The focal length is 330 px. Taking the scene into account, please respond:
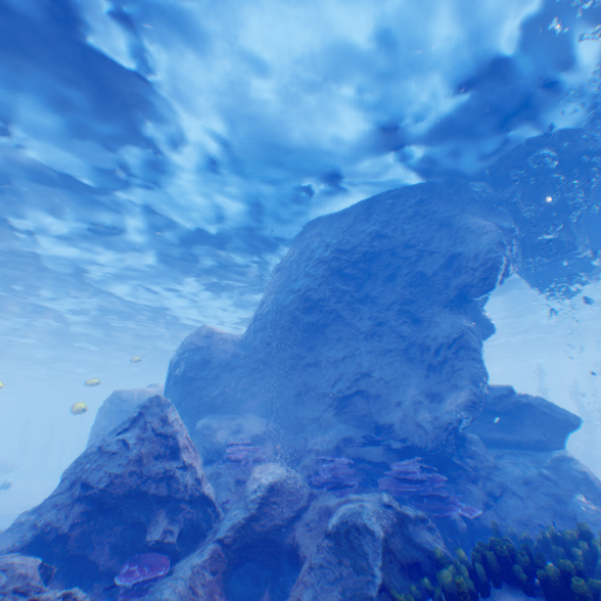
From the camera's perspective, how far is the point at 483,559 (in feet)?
17.7

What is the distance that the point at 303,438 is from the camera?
432 inches

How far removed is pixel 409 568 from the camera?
5.94 meters

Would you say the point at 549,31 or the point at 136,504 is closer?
the point at 136,504

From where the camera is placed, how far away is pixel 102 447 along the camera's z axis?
700 centimetres

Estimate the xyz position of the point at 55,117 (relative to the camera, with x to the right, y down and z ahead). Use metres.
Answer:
(-6.90, -5.16, 9.19)

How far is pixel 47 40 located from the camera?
7.45 meters

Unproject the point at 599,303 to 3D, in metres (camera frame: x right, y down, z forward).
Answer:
(25.21, 0.24, 28.00)

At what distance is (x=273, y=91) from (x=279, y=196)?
4296mm

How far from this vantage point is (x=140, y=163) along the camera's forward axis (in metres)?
10.9

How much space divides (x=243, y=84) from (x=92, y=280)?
15.1 m

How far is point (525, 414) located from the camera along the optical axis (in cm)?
1130

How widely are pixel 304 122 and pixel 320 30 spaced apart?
7.95 feet

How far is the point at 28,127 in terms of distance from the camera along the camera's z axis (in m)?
9.42

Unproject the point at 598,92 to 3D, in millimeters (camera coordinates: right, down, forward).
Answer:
(8527, -5946, 9605)

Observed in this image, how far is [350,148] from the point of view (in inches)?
430

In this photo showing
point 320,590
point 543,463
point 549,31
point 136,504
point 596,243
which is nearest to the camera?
point 320,590

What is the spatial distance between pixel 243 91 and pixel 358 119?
3414 millimetres

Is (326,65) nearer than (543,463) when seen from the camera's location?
Yes

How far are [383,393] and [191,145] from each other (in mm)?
10248

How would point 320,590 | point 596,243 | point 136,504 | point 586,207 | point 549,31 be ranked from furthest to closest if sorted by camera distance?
point 596,243 → point 586,207 → point 549,31 → point 136,504 → point 320,590

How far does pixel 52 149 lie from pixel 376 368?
12715mm

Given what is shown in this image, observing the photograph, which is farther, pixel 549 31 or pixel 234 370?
pixel 234 370
